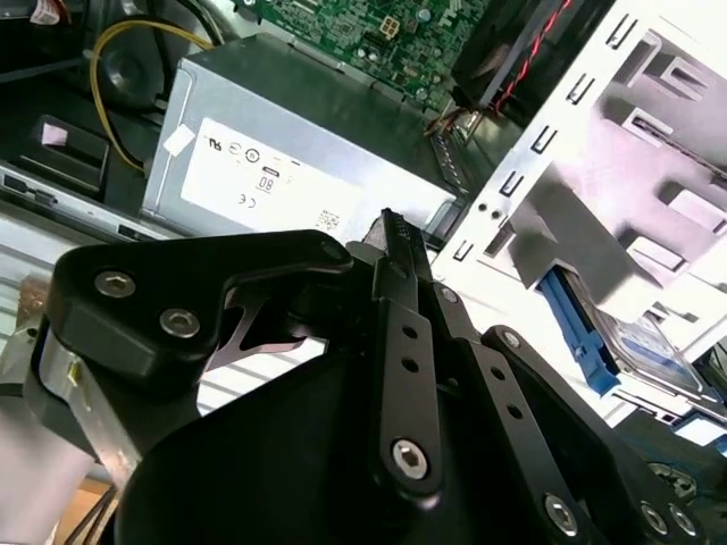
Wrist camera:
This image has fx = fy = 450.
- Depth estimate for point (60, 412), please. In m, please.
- 0.085 m
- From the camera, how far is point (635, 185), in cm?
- 35.5 cm
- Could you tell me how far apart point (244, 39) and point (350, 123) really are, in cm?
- 9.9 cm
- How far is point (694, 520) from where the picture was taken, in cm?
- 8.3 cm
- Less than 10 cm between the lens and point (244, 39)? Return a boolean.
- false
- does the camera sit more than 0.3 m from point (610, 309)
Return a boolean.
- false
